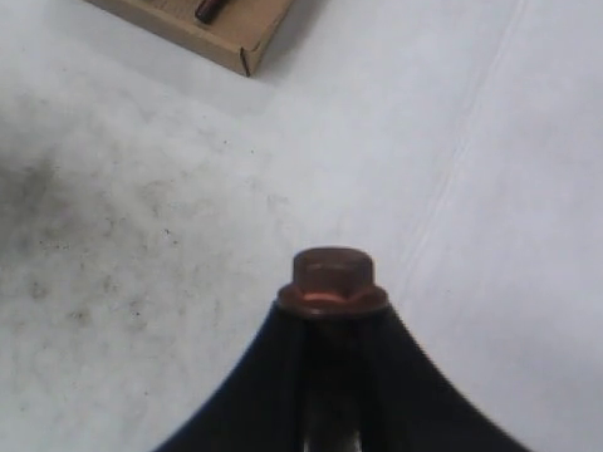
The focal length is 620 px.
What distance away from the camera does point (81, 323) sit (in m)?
0.379

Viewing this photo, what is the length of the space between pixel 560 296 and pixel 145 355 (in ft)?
0.823

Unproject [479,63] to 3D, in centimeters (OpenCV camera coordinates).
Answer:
(12.0, -10.9, 40.4)

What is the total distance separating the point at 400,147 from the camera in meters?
0.395

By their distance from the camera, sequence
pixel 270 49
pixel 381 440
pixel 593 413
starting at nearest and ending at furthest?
pixel 381 440
pixel 593 413
pixel 270 49

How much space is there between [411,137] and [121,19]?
8.26 inches

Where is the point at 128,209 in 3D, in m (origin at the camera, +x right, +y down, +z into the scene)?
(-0.107, -0.011, 0.390)

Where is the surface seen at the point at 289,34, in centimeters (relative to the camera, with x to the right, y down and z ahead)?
(-0.8, -13.0, 41.0)

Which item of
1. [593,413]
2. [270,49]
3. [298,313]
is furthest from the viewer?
[270,49]

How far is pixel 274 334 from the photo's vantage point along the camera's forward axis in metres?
0.101

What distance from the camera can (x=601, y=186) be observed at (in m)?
0.388

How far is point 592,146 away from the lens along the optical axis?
0.392 metres

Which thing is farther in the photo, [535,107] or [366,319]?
[535,107]

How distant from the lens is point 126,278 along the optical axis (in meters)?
0.383

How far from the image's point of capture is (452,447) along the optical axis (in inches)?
2.81

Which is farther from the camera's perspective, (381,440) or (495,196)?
(495,196)

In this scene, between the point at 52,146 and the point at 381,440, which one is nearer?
the point at 381,440

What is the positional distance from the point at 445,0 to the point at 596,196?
0.541ft

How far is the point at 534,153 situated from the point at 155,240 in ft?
0.811

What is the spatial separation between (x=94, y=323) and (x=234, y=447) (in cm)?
32.8

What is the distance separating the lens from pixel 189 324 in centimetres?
37.7

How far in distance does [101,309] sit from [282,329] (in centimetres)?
30.1

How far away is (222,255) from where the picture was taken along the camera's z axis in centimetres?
38.4
